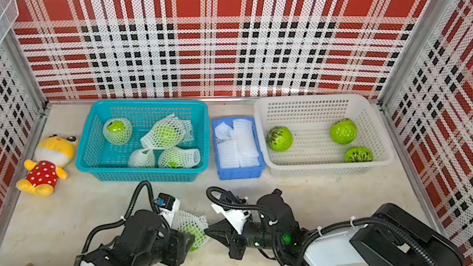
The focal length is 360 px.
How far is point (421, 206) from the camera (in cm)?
101.2
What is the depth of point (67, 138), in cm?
106.7
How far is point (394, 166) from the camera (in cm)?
107.3
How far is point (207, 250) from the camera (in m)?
0.900
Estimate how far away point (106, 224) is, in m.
0.676
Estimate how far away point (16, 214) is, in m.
0.976
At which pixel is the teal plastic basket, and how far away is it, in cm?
(148, 140), 100.0 cm
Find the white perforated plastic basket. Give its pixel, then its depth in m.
(321, 151), 1.098 m
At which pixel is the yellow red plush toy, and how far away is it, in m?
(56, 151), 1.014 m
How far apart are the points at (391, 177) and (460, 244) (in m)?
0.229
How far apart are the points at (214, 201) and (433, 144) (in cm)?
73.4
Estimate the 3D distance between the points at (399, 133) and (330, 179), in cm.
35.3
